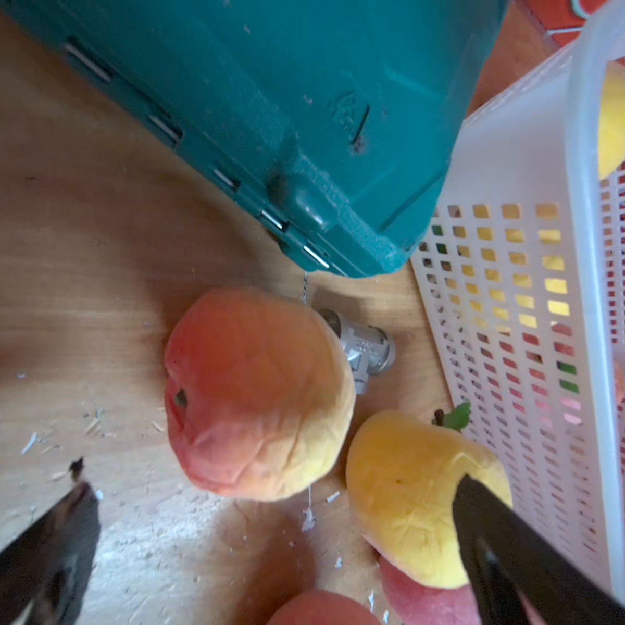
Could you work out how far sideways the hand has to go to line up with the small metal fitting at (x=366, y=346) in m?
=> 0.055 meters right
